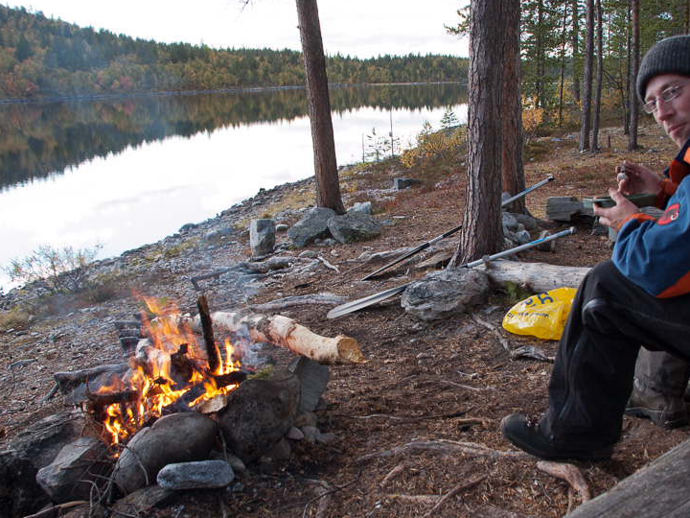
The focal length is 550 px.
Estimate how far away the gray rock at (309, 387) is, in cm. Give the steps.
Opposite edges: (306, 357), (306, 411)
True size: about 36.8 cm
Size in the image = 411 - 357 = 54 px
Depth = focal length * true size / size in the image = 550 * 36.8 / 54 = 374.8 cm
